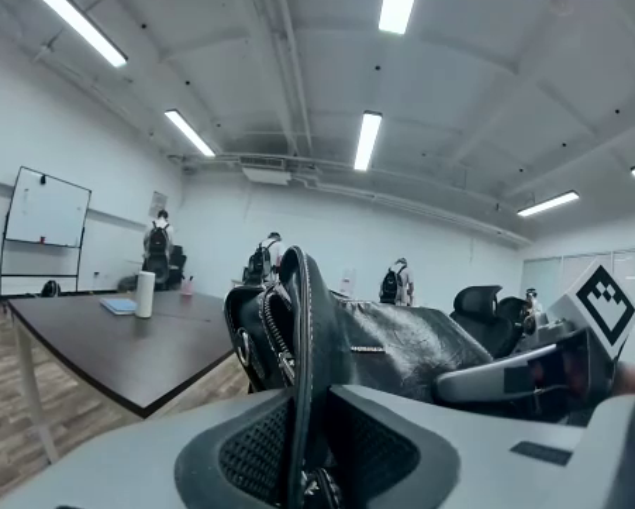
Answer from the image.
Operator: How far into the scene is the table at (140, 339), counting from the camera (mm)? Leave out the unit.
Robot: 491
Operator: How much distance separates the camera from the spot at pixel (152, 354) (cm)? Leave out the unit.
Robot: 43.4
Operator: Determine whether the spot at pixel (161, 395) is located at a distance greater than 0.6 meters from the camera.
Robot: no
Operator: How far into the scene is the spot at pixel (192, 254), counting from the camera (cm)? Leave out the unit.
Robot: 459.3
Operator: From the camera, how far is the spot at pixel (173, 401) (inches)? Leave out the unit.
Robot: 12.6
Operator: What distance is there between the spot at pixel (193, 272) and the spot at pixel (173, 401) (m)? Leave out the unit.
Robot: 4.938
